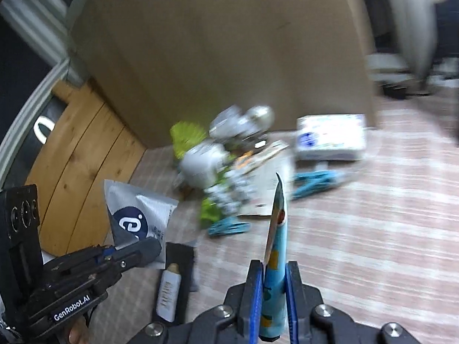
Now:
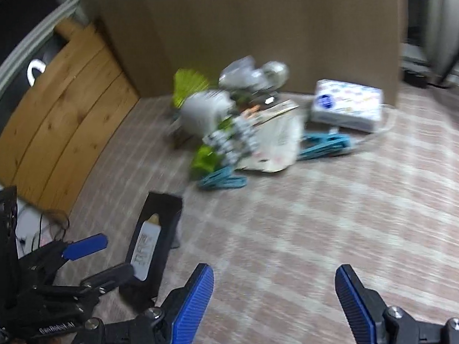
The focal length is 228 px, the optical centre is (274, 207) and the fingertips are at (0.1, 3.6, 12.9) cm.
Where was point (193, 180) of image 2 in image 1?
[203, 229]
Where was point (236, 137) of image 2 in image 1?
[232, 189]
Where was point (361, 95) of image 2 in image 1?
[340, 126]
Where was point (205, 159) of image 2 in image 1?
[209, 210]
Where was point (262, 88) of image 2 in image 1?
[251, 133]
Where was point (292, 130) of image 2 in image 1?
[283, 171]
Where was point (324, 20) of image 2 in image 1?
[292, 57]
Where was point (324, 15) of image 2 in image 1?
[292, 52]
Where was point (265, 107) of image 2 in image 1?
[257, 151]
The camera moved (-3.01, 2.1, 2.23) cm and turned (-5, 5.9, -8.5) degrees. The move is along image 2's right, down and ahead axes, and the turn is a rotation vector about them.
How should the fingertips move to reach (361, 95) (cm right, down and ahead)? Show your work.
Same point in image 1: (340, 126)
Lens distortion: too large to triangulate
Depth by eye ≈ 22.2 cm
Right of the camera ≈ 9.8 cm
Down from the camera ≈ -12.7 cm
From the fingertips = (right, down, depth) - fingertips = (9.8, -12.7, 22.2) - (0.1, 3.6, 12.9) = (9.7, -16.3, 9.3) cm
Between the fingers? no
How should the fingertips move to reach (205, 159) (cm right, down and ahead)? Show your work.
Same point in image 1: (209, 210)
Lens distortion: too large to triangulate
Depth by eye ≈ 25.2 cm
Right of the camera ≈ -8.1 cm
Down from the camera ≈ -5.7 cm
From the fingertips = (right, down, depth) - fingertips = (-8.1, -5.7, 25.2) - (0.1, 3.6, 12.9) = (-8.2, -9.3, 12.3) cm
Between the fingers? no
